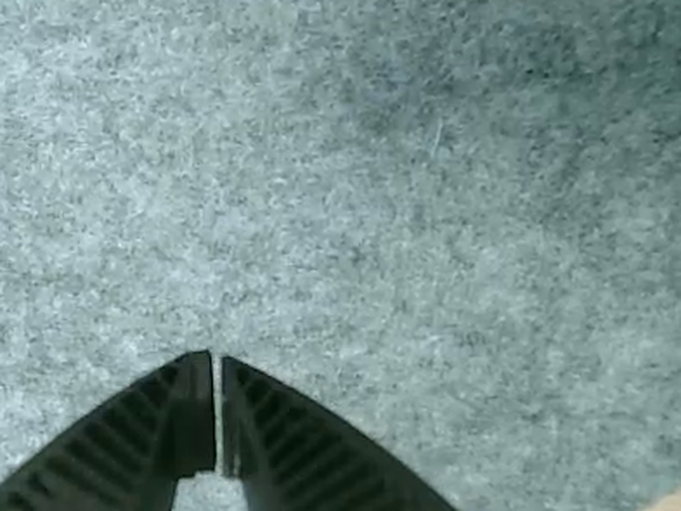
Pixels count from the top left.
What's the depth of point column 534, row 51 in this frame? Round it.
Point column 534, row 51 sits about 17 centimetres away.
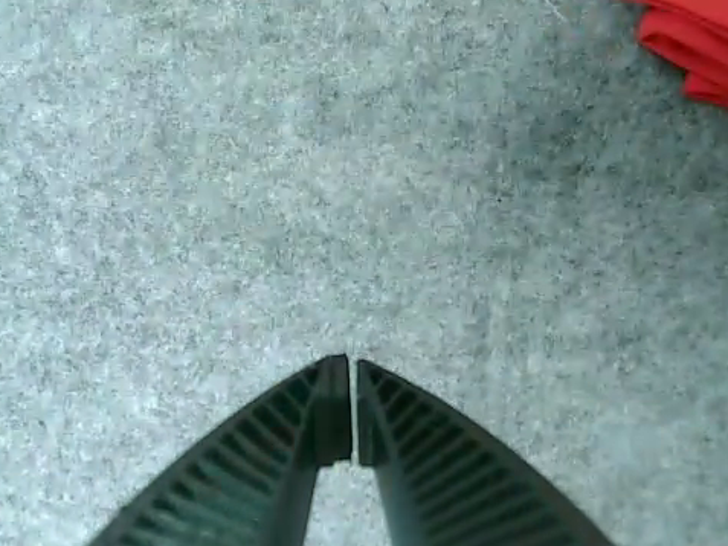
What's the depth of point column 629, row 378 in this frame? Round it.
Point column 629, row 378 sits about 20 centimetres away.
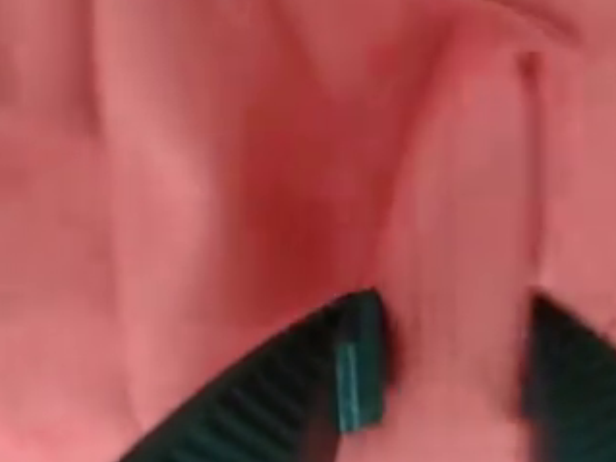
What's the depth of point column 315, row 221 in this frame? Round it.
Point column 315, row 221 sits about 12 centimetres away.
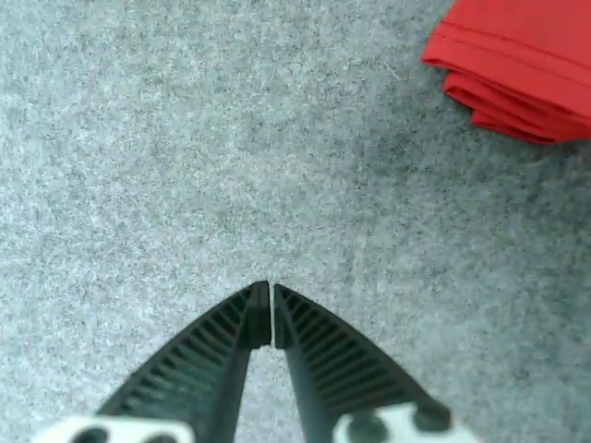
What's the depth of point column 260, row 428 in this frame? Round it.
Point column 260, row 428 sits about 23 centimetres away.
